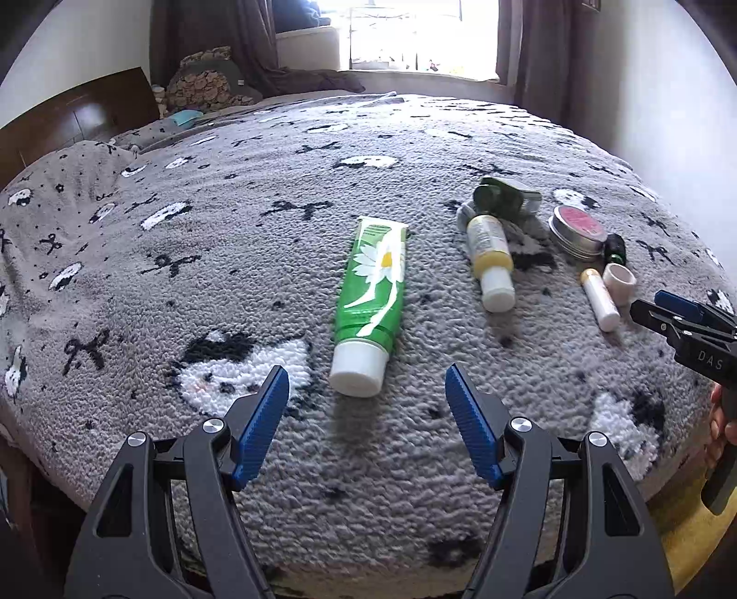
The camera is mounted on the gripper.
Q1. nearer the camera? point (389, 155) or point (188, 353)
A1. point (188, 353)

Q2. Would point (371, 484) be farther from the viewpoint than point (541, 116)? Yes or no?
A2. no

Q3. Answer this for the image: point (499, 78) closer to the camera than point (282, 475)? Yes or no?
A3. no

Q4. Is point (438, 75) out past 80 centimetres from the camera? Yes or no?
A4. yes

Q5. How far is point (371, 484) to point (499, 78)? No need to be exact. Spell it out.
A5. one hundred ninety-four centimetres

